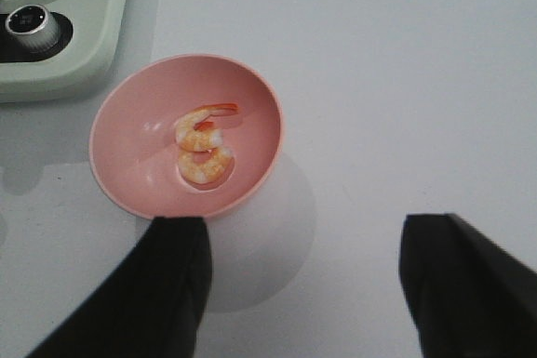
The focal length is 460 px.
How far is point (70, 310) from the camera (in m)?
0.321
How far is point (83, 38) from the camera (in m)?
0.364
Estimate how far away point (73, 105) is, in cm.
40.3
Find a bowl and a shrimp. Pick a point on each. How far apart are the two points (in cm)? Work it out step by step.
Bowl: at (133, 148), depth ≈ 34.8 cm
Shrimp: at (197, 136), depth ≈ 35.6 cm
Offset in the image plane ≈ 4.7 cm
Depth offset = 35.6 - 34.8 = 0.8 cm
Distance = sqrt(offset in the image plane^2 + depth offset^2) = sqrt(4.7^2 + 0.8^2) = 4.8 cm
